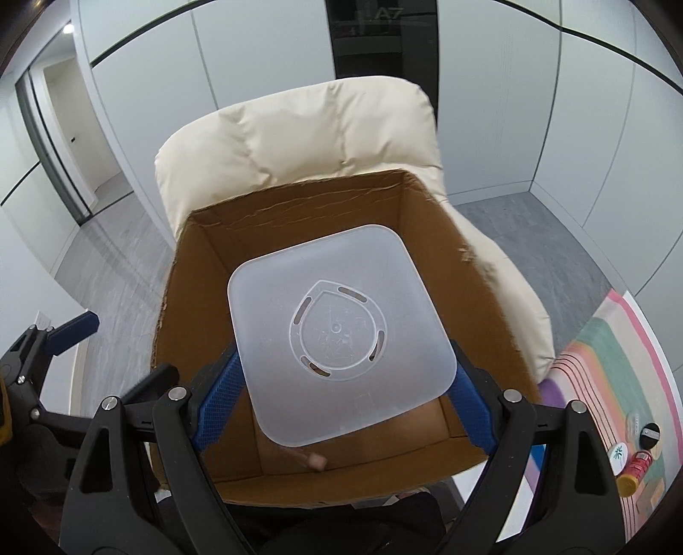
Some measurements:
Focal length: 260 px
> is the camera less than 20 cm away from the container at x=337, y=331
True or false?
True
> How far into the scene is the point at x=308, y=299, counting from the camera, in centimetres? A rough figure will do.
Approx. 10 cm
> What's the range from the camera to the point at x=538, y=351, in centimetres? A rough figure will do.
Approx. 25 cm
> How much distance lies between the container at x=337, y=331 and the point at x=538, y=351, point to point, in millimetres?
Approx. 306 mm
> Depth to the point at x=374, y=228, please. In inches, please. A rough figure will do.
Approx. 5 in
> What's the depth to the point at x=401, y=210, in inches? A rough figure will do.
Approx. 13 in
